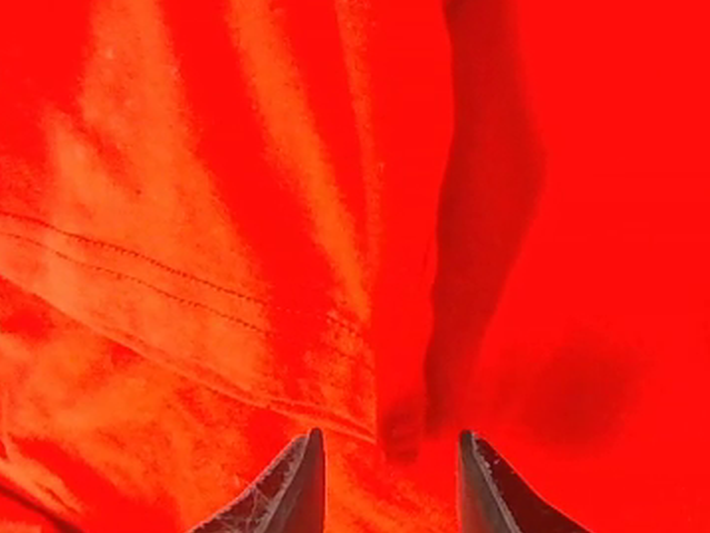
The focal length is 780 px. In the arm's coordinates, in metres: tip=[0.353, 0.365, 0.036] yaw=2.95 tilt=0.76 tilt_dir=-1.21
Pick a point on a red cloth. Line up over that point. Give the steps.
Red cloth: pixel (633, 177)
Going straight down, the gripper lands at: (419, 434)
Error right in the image ≈ 0.040 m
Error up in the image ≈ 0.053 m
Image right, in the arm's axes = (cos(yaw), sin(yaw)) = (cos(2.95), sin(2.95)) = (-0.982, 0.190)
Image up, in the arm's axes = (-sin(yaw), cos(yaw)) = (-0.190, -0.982)
Move = error right × image right + error up × image up = 0.040 × (-0.982, 0.190) + 0.053 × (-0.190, -0.982) = (-0.049, -0.044) m
Target = tip + move = (0.353, 0.365) + (-0.049, -0.044) = (0.304, 0.321) m
Length of the move = √((-0.049)² + (-0.044)²) = 0.066 m
Lined up already (within 0.02 m)? 0.066 ≥ 0.02, so no
